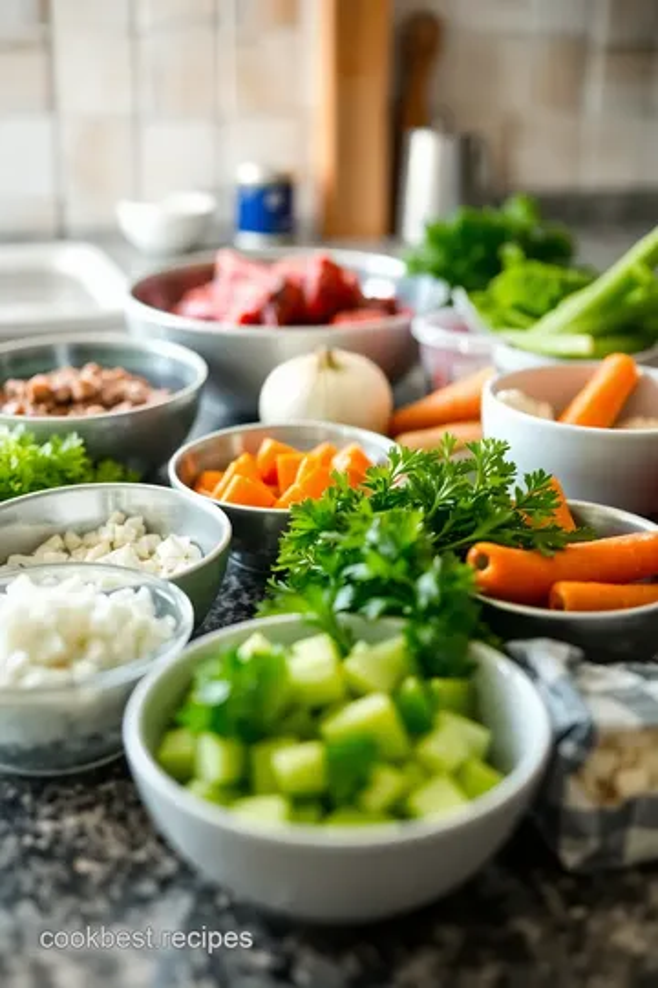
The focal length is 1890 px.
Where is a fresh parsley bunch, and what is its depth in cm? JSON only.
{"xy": [412, 547], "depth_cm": 89.4}
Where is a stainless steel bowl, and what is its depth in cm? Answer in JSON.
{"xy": [269, 344], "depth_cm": 124.5}
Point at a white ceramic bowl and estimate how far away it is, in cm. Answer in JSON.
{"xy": [340, 853], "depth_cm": 77.6}
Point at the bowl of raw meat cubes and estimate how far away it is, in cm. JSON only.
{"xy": [276, 311], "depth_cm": 127.5}
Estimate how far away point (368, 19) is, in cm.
174.5
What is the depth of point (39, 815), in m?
0.877
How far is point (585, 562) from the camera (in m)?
0.953
